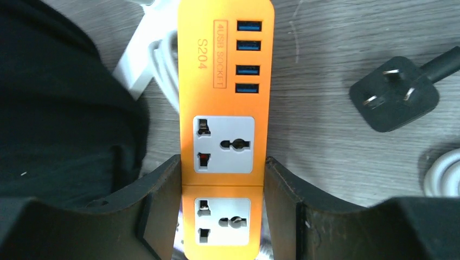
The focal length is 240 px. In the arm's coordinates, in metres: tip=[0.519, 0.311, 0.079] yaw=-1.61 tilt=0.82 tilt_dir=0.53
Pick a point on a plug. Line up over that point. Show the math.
Plug: at (395, 95)
Spot straight below the gripper: (222, 161)
Gap right in the picture ≈ 0.089 m
Gap up in the picture ≈ 0.043 m
Picture right, in the arm's axes = (cos(yaw), sin(yaw)) = (cos(-1.61), sin(-1.61)) = (-0.039, -0.999)
Picture up, in the arm's axes = (-sin(yaw), cos(yaw)) = (0.999, -0.039)
Move = gap right × picture right + gap up × picture up = 0.089 × (-0.039, -0.999) + 0.043 × (0.999, -0.039) = (0.039, -0.091) m
Target = tip + move = (0.519, 0.311) + (0.039, -0.091) = (0.558, 0.220) m
Distance to move = √(0.039² + (-0.091)²) = 0.099 m
Lined up before the move (within 0.02 m)? 0.099 ≥ 0.02, so no
